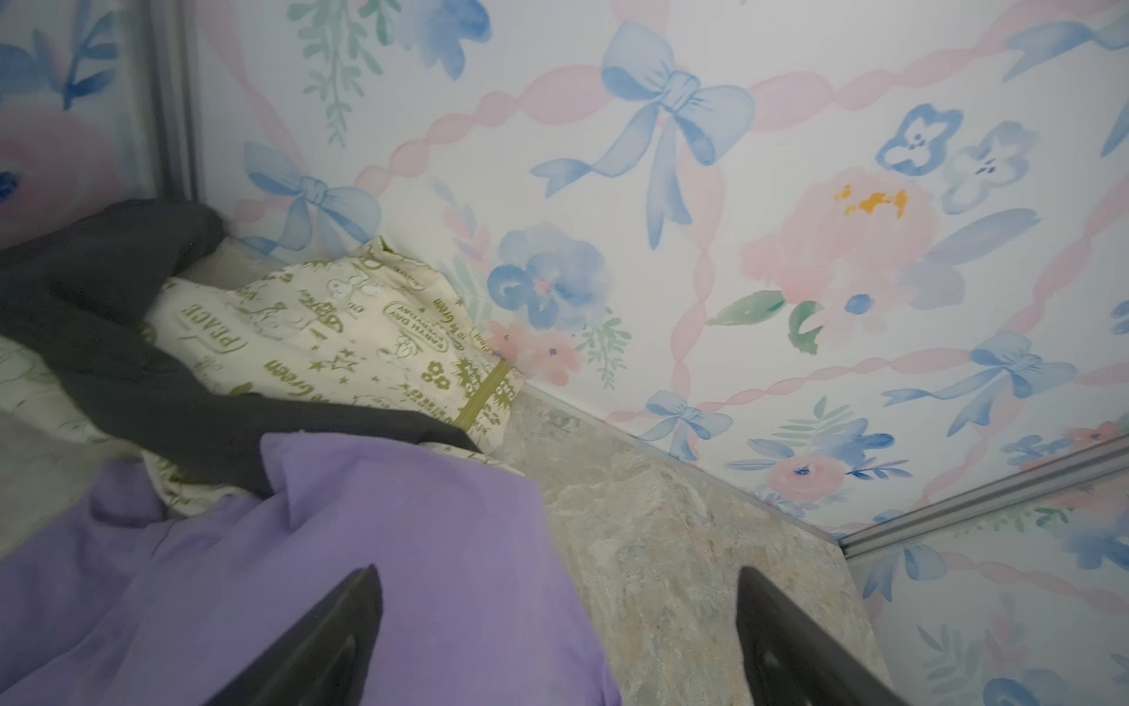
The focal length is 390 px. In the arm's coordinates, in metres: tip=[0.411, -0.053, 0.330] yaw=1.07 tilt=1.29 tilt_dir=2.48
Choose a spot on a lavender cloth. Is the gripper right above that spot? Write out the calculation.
Lavender cloth: pixel (209, 599)
Going straight down, the gripper lands at: (385, 691)
Error right in the picture ≈ -0.090 m
Error up in the picture ≈ 0.032 m
Picture right, in the arm's axes = (cos(yaw), sin(yaw)) = (cos(1.07), sin(1.07)) = (0.480, 0.877)
Picture up, in the arm's axes = (-sin(yaw), cos(yaw)) = (-0.877, 0.480)
Move = error right · picture right + error up · picture up = -0.090 · (0.480, 0.877) + 0.032 · (-0.877, 0.480) = (-0.071, -0.064) m
Goal = tip + move = (0.411, -0.053) + (-0.071, -0.064) = (0.340, -0.117) m
Distance to move = √((-0.071)² + (-0.064)²) = 0.096 m
Lined up (within 0.02 m)? 0.096 ≥ 0.02, so no
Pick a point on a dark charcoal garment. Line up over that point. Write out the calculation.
Dark charcoal garment: pixel (96, 302)
Going straight down, the gripper lands at: (385, 691)
Error right in the picture ≈ -0.221 m
Error up in the picture ≈ 0.169 m
Picture right, in the arm's axes = (cos(yaw), sin(yaw)) = (cos(1.07), sin(1.07)) = (0.480, 0.877)
Picture up, in the arm's axes = (-sin(yaw), cos(yaw)) = (-0.877, 0.480)
Move = error right · picture right + error up · picture up = -0.221 · (0.480, 0.877) + 0.169 · (-0.877, 0.480) = (-0.254, -0.113) m
Goal = tip + move = (0.411, -0.053) + (-0.254, -0.113) = (0.157, -0.166) m
Distance to move = √((-0.254)² + (-0.113)²) = 0.278 m
Lined up to begin with (within 0.02 m)? 0.278 ≥ 0.02, so no
